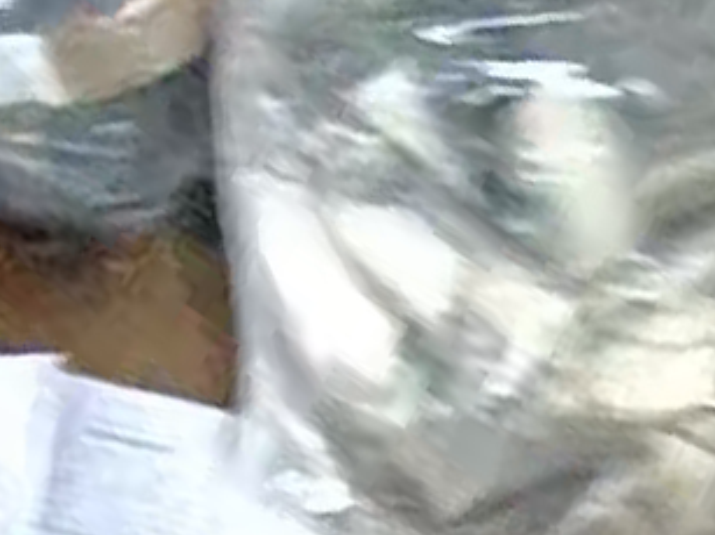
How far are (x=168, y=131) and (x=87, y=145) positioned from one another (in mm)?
31

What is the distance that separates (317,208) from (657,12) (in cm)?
11.1

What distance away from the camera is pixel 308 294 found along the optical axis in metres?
0.52

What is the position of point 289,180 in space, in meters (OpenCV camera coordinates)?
(-0.020, -0.026, 0.513)

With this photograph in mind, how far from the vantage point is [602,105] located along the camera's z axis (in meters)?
0.48

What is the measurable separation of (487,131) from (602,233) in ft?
0.14

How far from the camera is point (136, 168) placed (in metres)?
0.64

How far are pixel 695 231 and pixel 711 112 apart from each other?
0.03 metres

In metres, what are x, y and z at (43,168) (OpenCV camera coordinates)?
(-0.117, -0.037, 0.639)

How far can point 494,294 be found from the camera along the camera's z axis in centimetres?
49.1

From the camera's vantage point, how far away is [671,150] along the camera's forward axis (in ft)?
1.58

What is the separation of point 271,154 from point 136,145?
124 millimetres

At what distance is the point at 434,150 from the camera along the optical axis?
1.598 feet

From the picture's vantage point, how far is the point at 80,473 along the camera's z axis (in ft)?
1.90

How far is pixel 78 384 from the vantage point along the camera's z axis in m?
0.60

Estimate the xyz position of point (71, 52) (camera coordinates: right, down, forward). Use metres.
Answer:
(-0.101, -0.076, 0.605)

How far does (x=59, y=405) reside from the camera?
598mm
